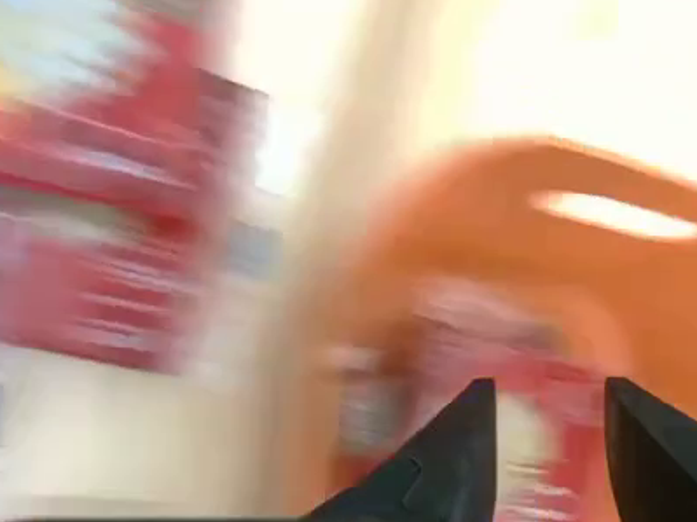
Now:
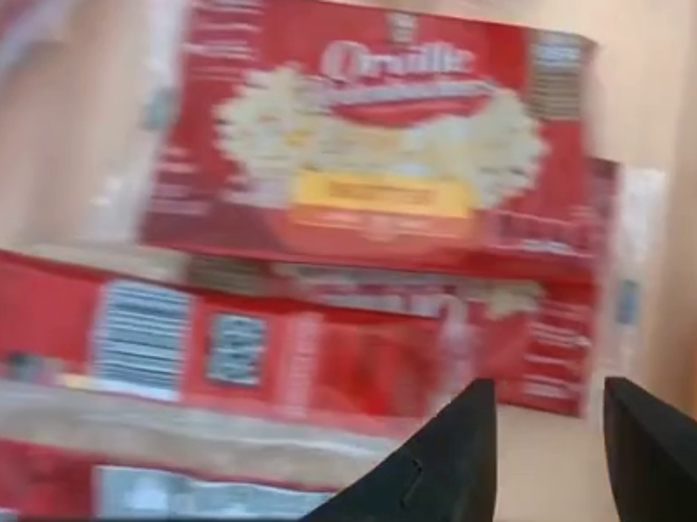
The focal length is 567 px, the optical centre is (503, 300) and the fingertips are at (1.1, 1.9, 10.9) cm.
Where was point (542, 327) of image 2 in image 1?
[122, 264]
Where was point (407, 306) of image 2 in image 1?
out of view
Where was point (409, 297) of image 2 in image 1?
out of view
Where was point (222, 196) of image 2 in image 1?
out of view
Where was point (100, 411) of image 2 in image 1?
out of view
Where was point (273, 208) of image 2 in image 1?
out of view
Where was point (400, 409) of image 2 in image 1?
out of view
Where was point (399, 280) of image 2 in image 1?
out of view
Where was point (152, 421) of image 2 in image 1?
out of view
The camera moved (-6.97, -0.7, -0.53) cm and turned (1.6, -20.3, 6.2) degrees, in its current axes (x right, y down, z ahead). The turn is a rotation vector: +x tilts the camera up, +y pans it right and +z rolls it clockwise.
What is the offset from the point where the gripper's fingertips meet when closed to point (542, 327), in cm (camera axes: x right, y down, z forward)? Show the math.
Same point in image 1: (122, 264)
Lens distortion: small
Corrected for the turn = (122, 264) rotated by (-1.6, 20.3, -6.2) degrees = (365, 309)
Parallax in x = 365 - 542 = -177 px
Pixels from centre = 365 - 503 = -138 px
Depth = (focal length * move right - pixels from centre * move ahead) / parallax = (567 * (-6.97) - (-138) * (-0.53)) / (-177) = (-3951.99 - 73.14) / (-177) = -4025.13 / (-177) = 22.7 cm
Right of the camera = (x - centre x) * depth / focal length = (542 - 503) * 22.7 / 567 = 1.6 cm
Down from the camera = (y - centre y) * depth / focal length = (327 - 300) * 22.7 / 567 = 1.1 cm
From the fingertips = (right, down, depth) - fingertips = (1.6, 1.1, 22.7) - (1.1, 1.9, 10.9) = (0.5, -0.8, 11.8) cm
Is that point where the fingertips would close? no
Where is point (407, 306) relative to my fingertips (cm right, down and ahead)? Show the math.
Same point in image 1: out of view, so can't triangulate
Depth ≈ 21.4 cm
Right of the camera = (x - centre x) * depth / focal length = (407 - 503) * 21.4 / 567 = -3.6 cm
Down from the camera = (y - centre y) * depth / focal length = (306 - 300) * 21.4 / 567 = 0.2 cm
From the fingertips = (right, down, depth) - fingertips = (-3.6, 0.2, 21.4) - (1.1, 1.9, 10.9) = (-4.7, -1.7, 10.5) cm
Is that point where the fingertips would close? no
